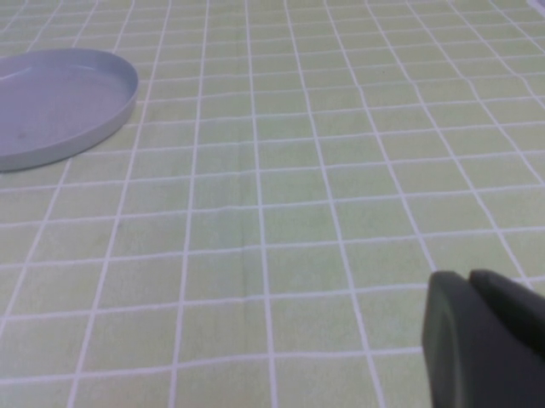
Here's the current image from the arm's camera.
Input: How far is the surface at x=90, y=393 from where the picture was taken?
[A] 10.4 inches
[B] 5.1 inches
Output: A
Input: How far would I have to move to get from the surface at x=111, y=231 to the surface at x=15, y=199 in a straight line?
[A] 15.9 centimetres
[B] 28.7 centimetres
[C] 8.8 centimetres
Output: C
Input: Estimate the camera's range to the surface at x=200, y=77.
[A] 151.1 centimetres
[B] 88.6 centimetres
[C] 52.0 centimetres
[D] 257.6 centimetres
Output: C
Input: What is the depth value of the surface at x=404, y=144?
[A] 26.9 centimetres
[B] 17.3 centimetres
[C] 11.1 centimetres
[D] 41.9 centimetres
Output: D
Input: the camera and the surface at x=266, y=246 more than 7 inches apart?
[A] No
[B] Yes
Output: B
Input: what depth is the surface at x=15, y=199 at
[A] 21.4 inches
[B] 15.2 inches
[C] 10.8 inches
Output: B
